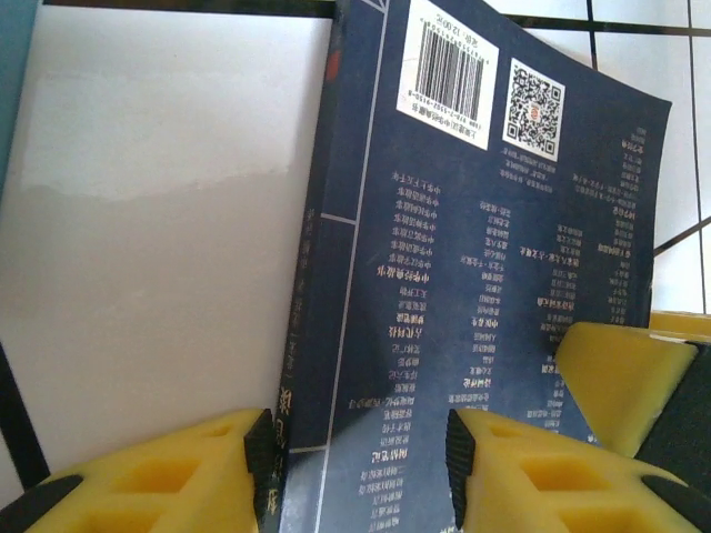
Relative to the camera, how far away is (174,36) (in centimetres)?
8.1

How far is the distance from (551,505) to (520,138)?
9.9cm

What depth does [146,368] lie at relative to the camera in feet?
0.264

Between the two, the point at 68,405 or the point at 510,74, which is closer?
the point at 68,405

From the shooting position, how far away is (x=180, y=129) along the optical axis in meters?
0.082

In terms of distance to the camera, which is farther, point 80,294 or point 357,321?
point 357,321

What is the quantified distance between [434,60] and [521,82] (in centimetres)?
3.4

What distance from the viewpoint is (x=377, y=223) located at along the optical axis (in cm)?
9.9

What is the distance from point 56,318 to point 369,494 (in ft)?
0.242

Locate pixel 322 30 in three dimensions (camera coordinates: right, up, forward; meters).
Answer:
(-0.007, 0.054, 0.099)

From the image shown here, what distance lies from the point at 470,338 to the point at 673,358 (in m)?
0.045

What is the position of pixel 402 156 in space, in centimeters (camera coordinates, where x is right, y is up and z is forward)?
(1.1, 2.6, 10.2)

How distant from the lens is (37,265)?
7.1cm

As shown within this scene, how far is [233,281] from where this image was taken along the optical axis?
89mm

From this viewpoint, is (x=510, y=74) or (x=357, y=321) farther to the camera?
(x=510, y=74)

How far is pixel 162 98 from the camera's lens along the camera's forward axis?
80 millimetres

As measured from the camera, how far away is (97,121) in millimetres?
74

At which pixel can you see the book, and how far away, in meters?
(489, 255), 0.119 meters
